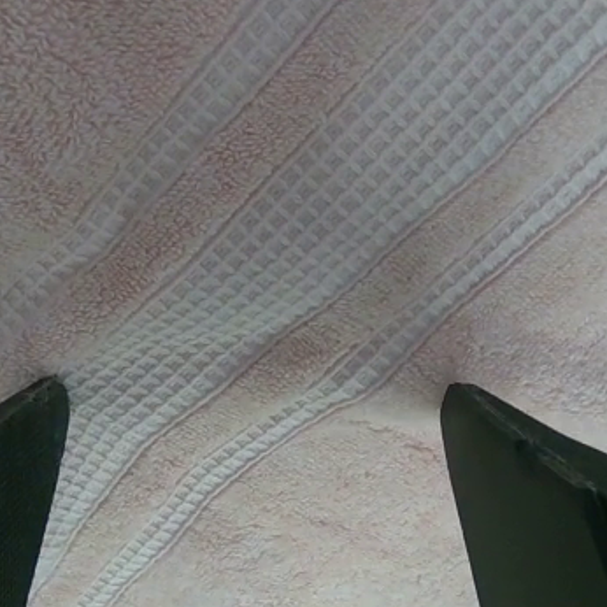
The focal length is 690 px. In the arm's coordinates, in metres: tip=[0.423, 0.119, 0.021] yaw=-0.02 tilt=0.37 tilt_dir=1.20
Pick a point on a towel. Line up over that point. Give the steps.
Towel: at (267, 162)
Going straight down, the gripper lands at: (259, 391)
Offset right in the picture ≈ 0.002 m
Offset up in the picture ≈ 0.050 m
Picture right, in the arm's axes = (cos(yaw), sin(yaw)) = (cos(-0.02), sin(-0.02)) = (1.000, -0.020)
Picture up, in the arm's axes = (-sin(yaw), cos(yaw)) = (0.020, 1.000)
Move = offset right · picture right + offset up · picture up = 0.002 · (1.000, -0.020) + 0.050 · (0.020, 1.000) = (0.003, 0.050) m
New position = tip + move = (0.423, 0.119) + (0.003, 0.050) = (0.426, 0.169) m
Distance to move = √(0.003² + 0.050²) = 0.050 m
Lined up before moving (within 0.02 m)? 0.050 ≥ 0.02, so no
